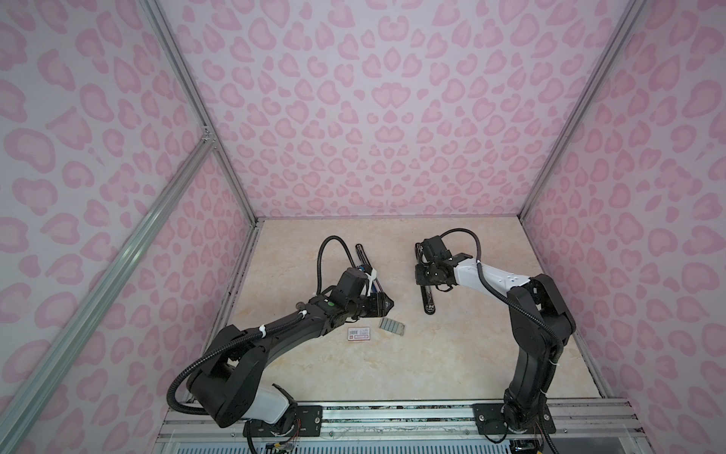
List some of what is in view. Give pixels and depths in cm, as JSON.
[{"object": "red white staple box", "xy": [354, 333], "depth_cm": 88.8}, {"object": "grey staple box tray", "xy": [392, 325], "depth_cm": 91.8}, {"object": "aluminium base rail", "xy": [331, 427], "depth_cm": 74.4}]
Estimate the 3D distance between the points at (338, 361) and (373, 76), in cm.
85.9
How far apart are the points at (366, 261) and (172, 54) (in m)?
0.825
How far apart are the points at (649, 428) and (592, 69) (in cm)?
99.0
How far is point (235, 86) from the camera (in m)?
0.853
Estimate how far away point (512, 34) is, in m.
0.771
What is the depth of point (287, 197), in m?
1.173
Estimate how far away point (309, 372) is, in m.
0.832
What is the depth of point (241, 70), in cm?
81.9
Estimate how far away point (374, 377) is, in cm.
82.1
